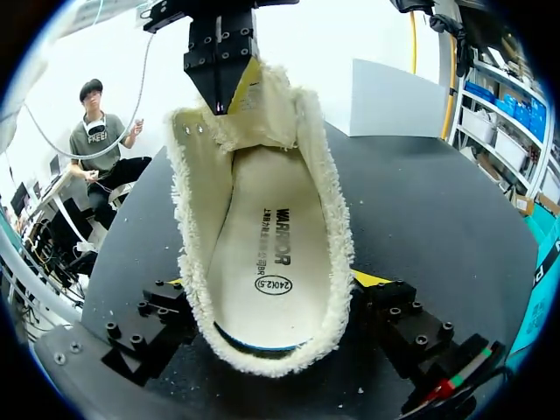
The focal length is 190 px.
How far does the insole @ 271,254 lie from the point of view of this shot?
About 102 millimetres
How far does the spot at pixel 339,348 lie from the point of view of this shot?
About 80 millimetres
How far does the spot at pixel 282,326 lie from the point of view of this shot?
About 66 millimetres
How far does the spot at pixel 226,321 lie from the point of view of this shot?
About 65 millimetres
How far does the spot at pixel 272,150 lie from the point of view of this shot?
About 162 millimetres
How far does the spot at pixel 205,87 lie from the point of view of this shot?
About 87 millimetres
